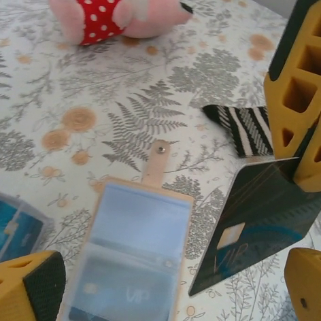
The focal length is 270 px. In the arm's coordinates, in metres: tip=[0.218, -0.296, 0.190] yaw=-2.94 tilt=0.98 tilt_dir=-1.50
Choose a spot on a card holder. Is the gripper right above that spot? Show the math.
Card holder: at (132, 239)
Where the gripper would land: (140, 298)
Offset right in the picture: about -0.011 m
Offset up in the picture: about 0.053 m
Picture right, in the arm's axes = (cos(yaw), sin(yaw)) = (cos(-2.94), sin(-2.94)) = (-0.980, -0.200)
Picture up, in the arm's axes = (-sin(yaw), cos(yaw)) = (0.200, -0.980)
Move = offset right * picture right + offset up * picture up = -0.011 * (-0.980, -0.200) + 0.053 * (0.200, -0.980) = (0.021, -0.050) m
Target = tip + move = (0.218, -0.296) + (0.021, -0.050) = (0.239, -0.346) m
Length of the move = sqrt(0.021^2 + (-0.050)^2) = 0.054 m
Lined up (within 0.02 m)? 0.054 >= 0.02, so no
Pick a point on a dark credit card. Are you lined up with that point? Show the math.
Dark credit card: at (260, 217)
Where the gripper would land: (140, 298)
Offset right in the picture: about 0.029 m
Offset up in the picture: about 0.014 m
Picture right, in the arm's axes = (cos(yaw), sin(yaw)) = (cos(-2.94), sin(-2.94)) = (-0.980, -0.200)
Picture up, in the arm's axes = (-sin(yaw), cos(yaw)) = (0.200, -0.980)
Move = offset right * picture right + offset up * picture up = 0.029 * (-0.980, -0.200) + 0.014 * (0.200, -0.980) = (-0.026, -0.020) m
Target = tip + move = (0.218, -0.296) + (-0.026, -0.020) = (0.192, -0.316) m
Length of the move = sqrt((-0.026)^2 + (-0.020)^2) = 0.033 m
Lined up (within 0.02 m)? 0.033 >= 0.02, so no
